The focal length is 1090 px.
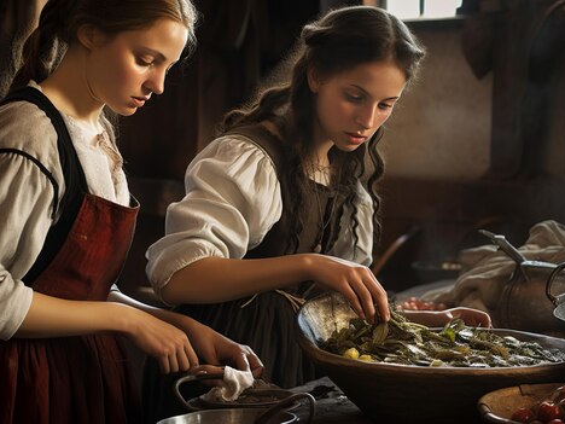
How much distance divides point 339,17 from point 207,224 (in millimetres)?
747

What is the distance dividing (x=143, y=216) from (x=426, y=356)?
4.86 m

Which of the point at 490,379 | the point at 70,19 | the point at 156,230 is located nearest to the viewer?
the point at 490,379

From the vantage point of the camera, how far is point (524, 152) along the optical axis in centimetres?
584

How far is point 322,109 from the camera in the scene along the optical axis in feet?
9.75

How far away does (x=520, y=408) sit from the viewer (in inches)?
74.3

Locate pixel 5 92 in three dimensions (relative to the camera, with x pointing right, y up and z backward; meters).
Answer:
(-0.65, 0.28, -2.57)

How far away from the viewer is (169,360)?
2215mm

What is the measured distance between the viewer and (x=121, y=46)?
2286 millimetres

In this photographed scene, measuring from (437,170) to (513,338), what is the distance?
3.91 m

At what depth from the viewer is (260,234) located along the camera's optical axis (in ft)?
9.44

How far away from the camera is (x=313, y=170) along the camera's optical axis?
121 inches

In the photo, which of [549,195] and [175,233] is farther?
[549,195]

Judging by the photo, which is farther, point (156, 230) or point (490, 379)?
point (156, 230)

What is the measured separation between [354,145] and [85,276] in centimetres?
92

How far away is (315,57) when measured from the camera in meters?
3.02

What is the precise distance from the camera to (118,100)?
7.56 ft

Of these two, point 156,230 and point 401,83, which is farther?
point 156,230

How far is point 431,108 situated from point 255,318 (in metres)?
3.52

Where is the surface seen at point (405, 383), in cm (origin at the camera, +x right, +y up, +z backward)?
(22, -31, -199)

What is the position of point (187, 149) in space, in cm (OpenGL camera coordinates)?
(-59, 39, -682)

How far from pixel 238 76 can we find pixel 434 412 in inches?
193

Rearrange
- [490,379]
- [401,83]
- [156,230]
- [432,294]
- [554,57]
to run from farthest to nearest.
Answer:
1. [156,230]
2. [554,57]
3. [432,294]
4. [401,83]
5. [490,379]
